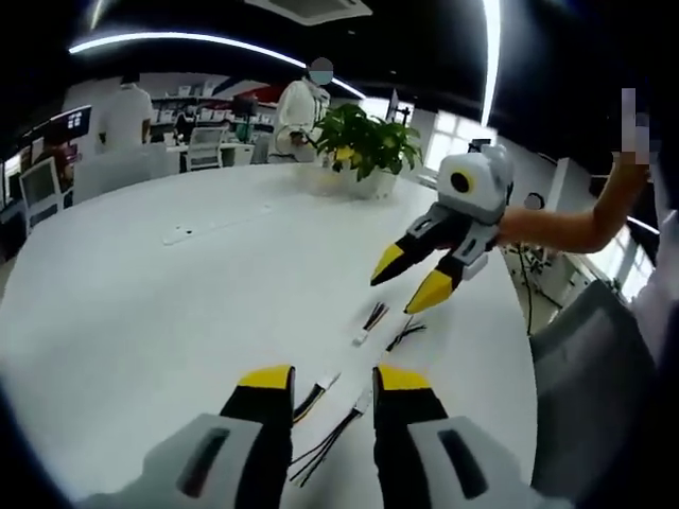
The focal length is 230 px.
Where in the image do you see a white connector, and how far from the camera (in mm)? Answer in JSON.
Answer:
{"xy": [324, 386], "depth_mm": 165}

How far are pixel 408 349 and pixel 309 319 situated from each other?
11.2 centimetres

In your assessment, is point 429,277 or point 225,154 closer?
point 429,277

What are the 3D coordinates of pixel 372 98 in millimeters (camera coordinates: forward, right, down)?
(4588, 897, -4222)

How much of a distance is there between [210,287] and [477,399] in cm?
32.3

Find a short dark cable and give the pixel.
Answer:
(403, 334)

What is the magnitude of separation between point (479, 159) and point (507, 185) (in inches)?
1.62

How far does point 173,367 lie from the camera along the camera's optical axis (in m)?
0.137

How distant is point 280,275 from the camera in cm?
28.6

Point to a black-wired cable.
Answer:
(345, 419)

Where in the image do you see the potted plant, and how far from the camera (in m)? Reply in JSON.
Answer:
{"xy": [361, 143], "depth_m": 0.606}

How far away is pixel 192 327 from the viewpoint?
18.0cm

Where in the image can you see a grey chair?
(594, 361)

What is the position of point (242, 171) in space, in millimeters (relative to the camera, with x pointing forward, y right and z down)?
(842, -410, -389)

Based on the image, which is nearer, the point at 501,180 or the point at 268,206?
the point at 501,180

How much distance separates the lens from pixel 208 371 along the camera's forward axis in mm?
148

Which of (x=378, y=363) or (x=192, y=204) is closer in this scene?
(x=378, y=363)

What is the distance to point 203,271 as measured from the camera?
0.831 ft

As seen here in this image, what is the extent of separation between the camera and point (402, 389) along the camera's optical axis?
0.273ft

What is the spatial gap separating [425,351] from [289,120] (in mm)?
1471

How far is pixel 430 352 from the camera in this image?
0.218m

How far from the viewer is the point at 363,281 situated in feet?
1.031
